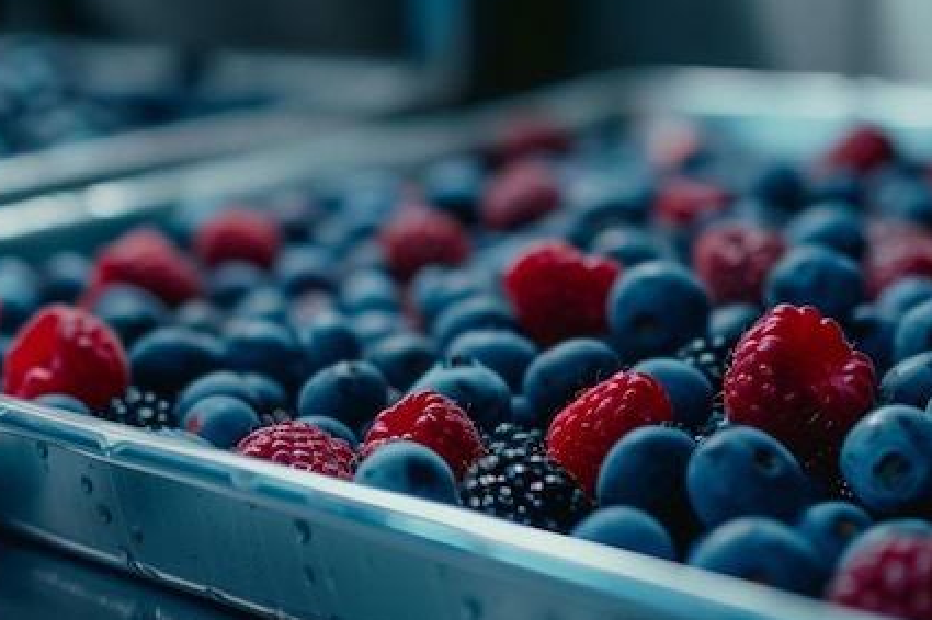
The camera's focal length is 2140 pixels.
nearer the camera, the blackberry at 523,483 or the red raspberry at 926,581: The red raspberry
the blueberry at 762,555 z distance from camera: 26 cm
